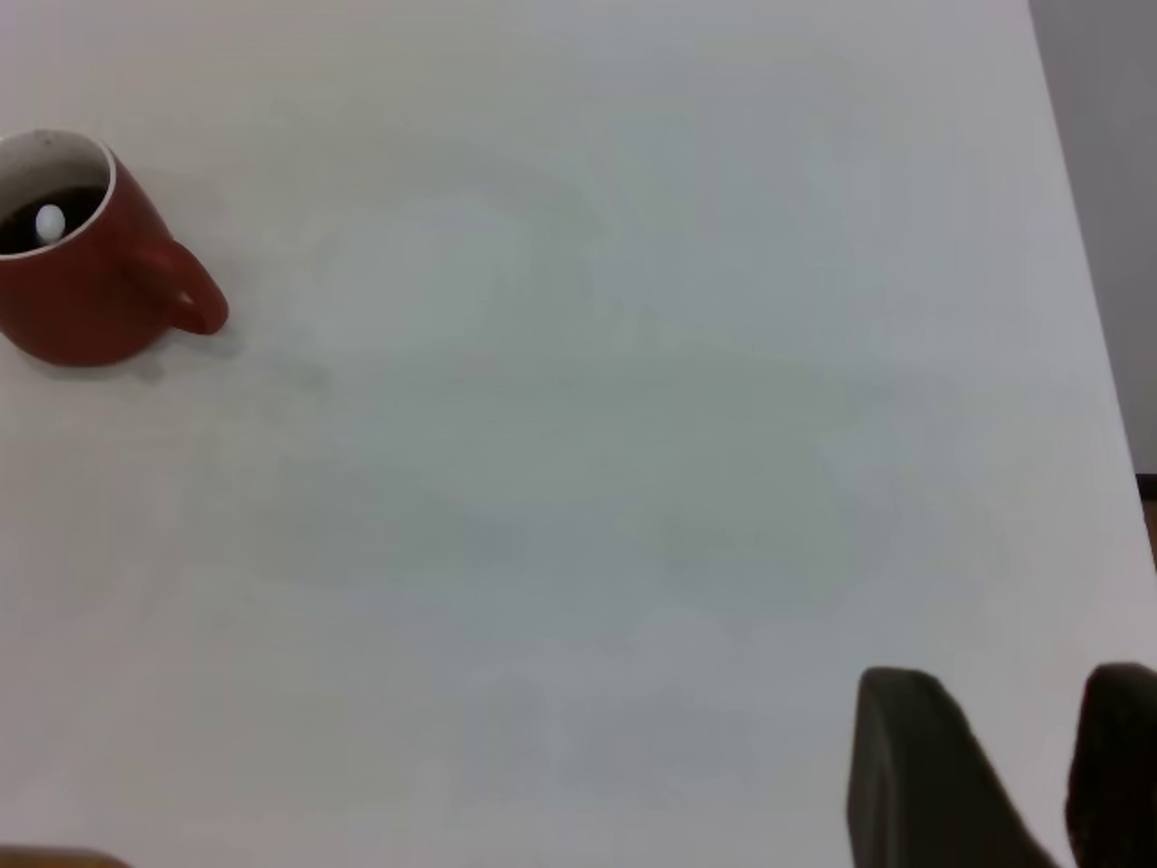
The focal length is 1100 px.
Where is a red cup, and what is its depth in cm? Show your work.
Pixel: (82, 272)
Endpoints: (114, 154), (114, 362)
Size in the image = 362 − 154 = 208 px
Real size ≈ 10.5 cm
Depth = focal length × real size ÷ size in the image = 1100 × 10.5 ÷ 208 = 55.5 cm
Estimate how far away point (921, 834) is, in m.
0.088
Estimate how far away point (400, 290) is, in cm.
57.7
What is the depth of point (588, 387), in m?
0.551
